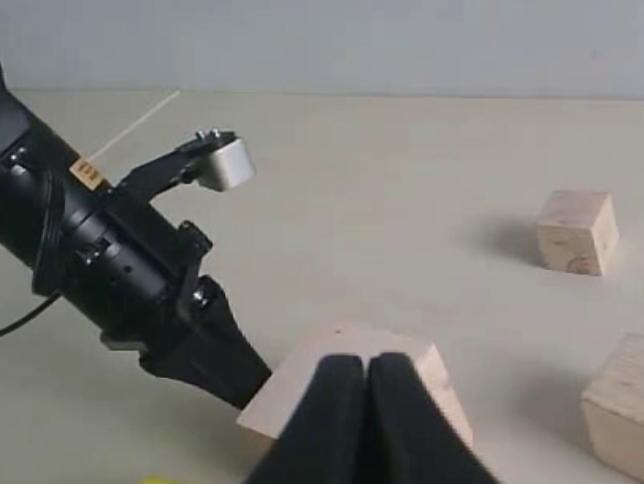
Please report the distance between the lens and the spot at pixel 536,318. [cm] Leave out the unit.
50.7

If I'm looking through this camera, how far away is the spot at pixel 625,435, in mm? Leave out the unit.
377

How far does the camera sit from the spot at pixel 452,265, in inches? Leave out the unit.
22.8

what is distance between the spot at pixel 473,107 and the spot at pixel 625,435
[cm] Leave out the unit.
44.1

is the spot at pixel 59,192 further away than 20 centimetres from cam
Yes

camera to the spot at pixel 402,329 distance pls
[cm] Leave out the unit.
54.5

